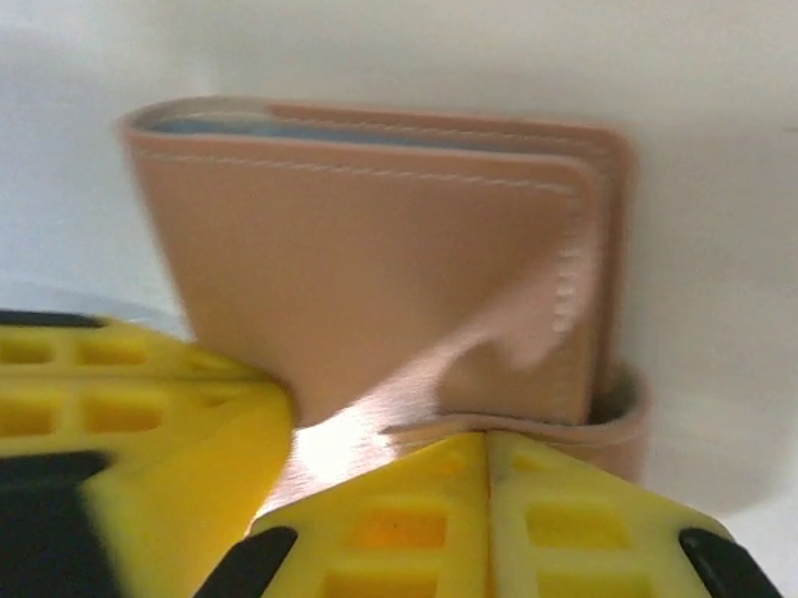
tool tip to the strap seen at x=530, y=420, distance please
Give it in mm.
Something like 9 mm.

